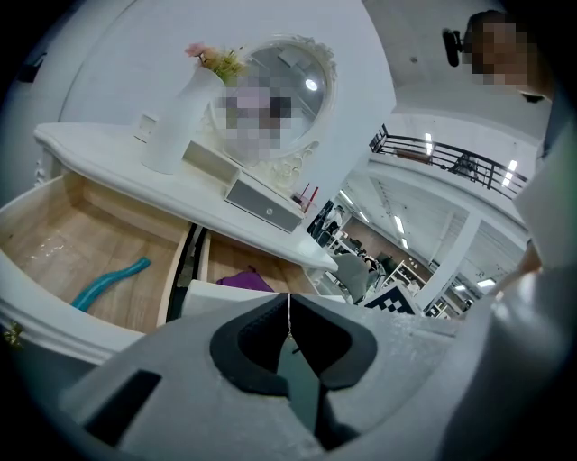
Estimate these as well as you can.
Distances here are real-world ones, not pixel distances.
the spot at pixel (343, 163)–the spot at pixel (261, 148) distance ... 56.1 centimetres.
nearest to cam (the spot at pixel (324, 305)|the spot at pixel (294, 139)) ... The spot at pixel (324, 305).
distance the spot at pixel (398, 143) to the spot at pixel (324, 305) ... 440.0 centimetres.
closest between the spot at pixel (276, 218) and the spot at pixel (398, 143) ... The spot at pixel (276, 218).
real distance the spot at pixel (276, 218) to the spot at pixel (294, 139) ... 46.0 centimetres.
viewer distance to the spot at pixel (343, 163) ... 80.1 centimetres.
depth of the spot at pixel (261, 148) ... 48.9 centimetres.
